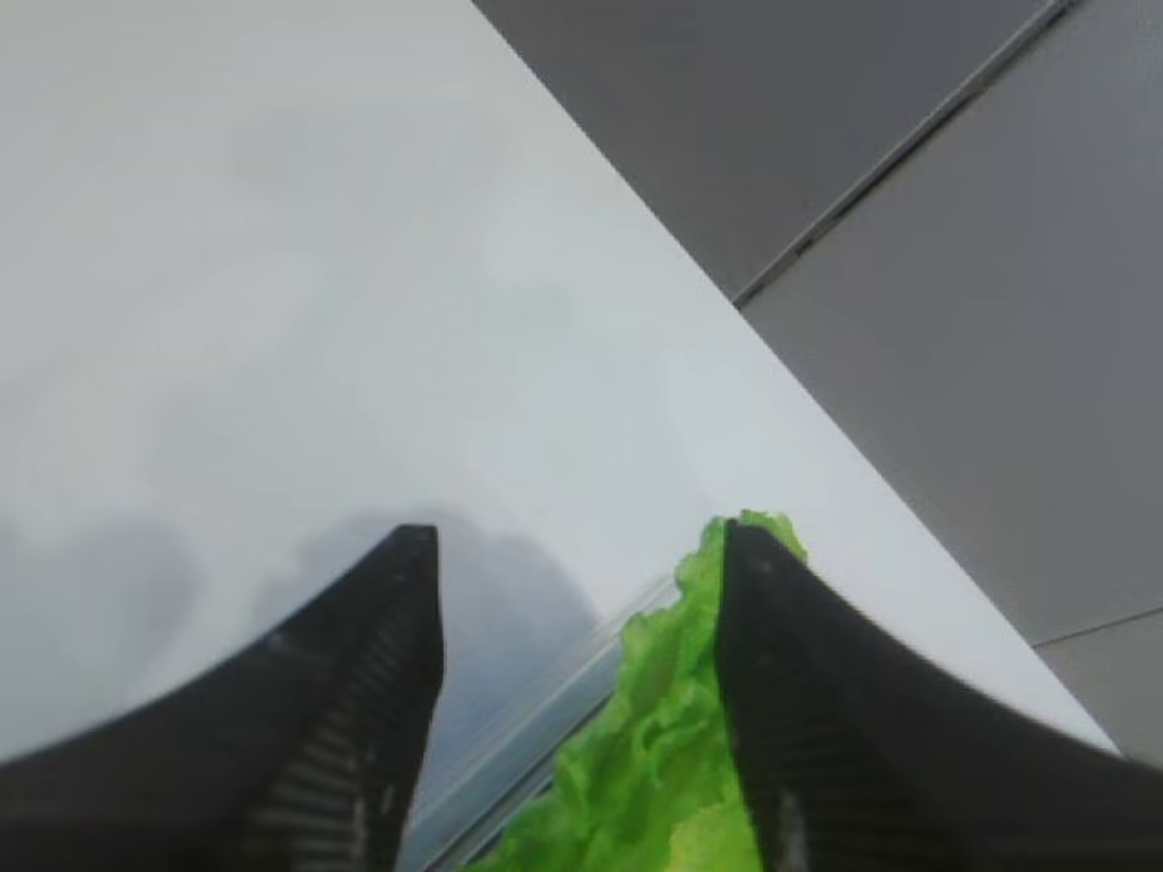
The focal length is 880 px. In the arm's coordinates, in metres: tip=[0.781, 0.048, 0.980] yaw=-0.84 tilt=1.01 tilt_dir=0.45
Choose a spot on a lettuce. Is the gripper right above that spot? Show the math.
Lettuce: pixel (644, 798)
Going straight down, the gripper lands at: (356, 771)
Error right in the image ≈ 0.029 m
Error up in the image ≈ -0.019 m
Image right, in the arm's axes = (cos(yaw), sin(yaw)) = (cos(-0.84), sin(-0.84)) = (0.667, -0.745)
Image up, in the arm's axes = (-sin(yaw), cos(yaw)) = (0.745, 0.667)
Move = error right · image right + error up · image up = 0.029 · (0.667, -0.745) + (-0.019) · (0.745, 0.667) = (0.005, -0.034) m
Goal = tip + move = (0.781, 0.048) + (0.005, -0.034) = (0.786, 0.014) m
Distance to move = √(0.005² + (-0.034)²) = 0.034 m
Lined up (within 0.02 m)? 0.034 ≥ 0.02, so no
